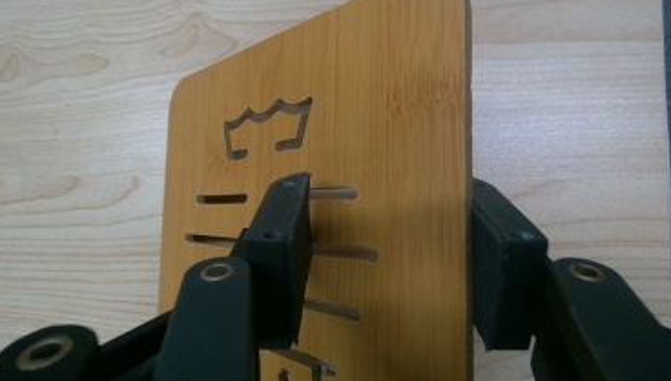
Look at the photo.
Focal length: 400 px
**distance camera point (527, 97)**
149mm

**From where this photo was taken, how far away is point (86, 225)?**
187mm

**Depth of point (425, 232) from the viewer?**
84mm

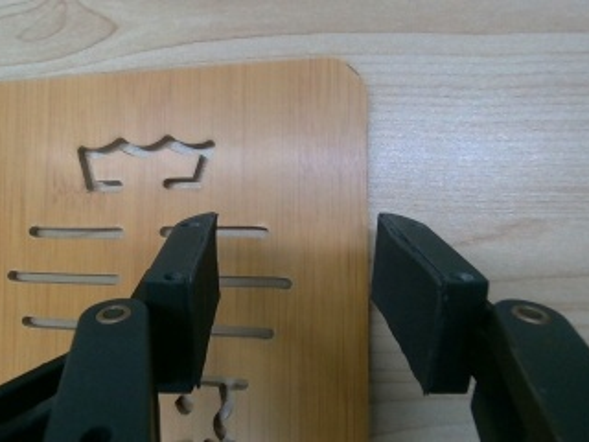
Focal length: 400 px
**distance camera point (299, 306)**
121mm

**From where this photo was taken, how far away is point (166, 282)?**
69mm

**Depth of point (435, 65) from the viewer?**
121mm

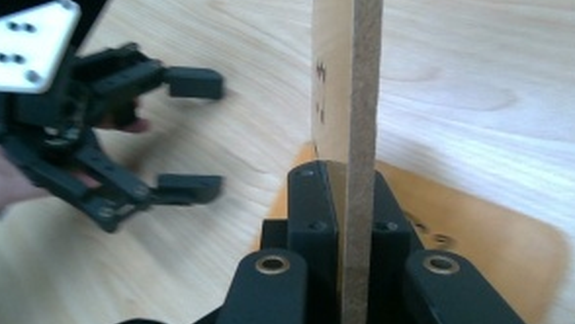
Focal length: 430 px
**distance camera point (302, 18)**
300mm

**From where this photo was taken, how far away is point (261, 155)?**
280mm

**Depth of point (554, 172) from the viewer?**
180mm

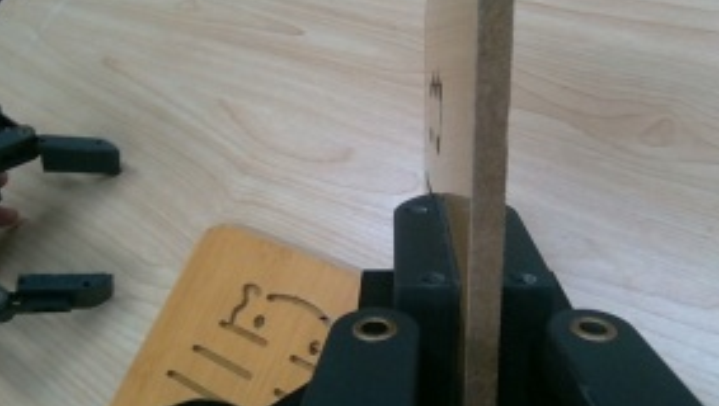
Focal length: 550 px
**distance camera point (67, 308)**
276mm

**From where this photo was taken, how far away is point (90, 150)?**
321mm

**Depth of point (636, 323) from the viewer?**
196mm

